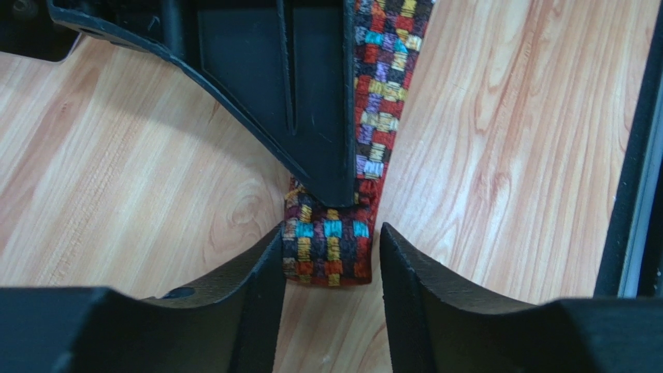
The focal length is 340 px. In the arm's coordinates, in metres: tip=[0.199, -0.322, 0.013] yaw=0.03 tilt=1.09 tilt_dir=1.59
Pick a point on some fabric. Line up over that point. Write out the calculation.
Fabric: at (328, 233)
Going straight down, the gripper lands at: (334, 232)
Offset right in the image: about -0.003 m
Offset up in the image: about -0.002 m
Image right, in the arm's axes = (cos(yaw), sin(yaw)) = (cos(0.03), sin(0.03)) = (1.000, 0.030)
Image up, in the arm's axes = (-sin(yaw), cos(yaw)) = (-0.030, 1.000)
Move = offset right * image right + offset up * image up = -0.003 * (1.000, 0.030) + (-0.002) * (-0.030, 1.000) = (-0.003, -0.002) m
Target = tip + move = (0.199, -0.322) + (-0.003, -0.002) = (0.196, -0.324) m
Length of the move = sqrt((-0.003)^2 + (-0.002)^2) = 0.004 m
Lined up already (within 0.02 m)? 0.004 < 0.02, so yes
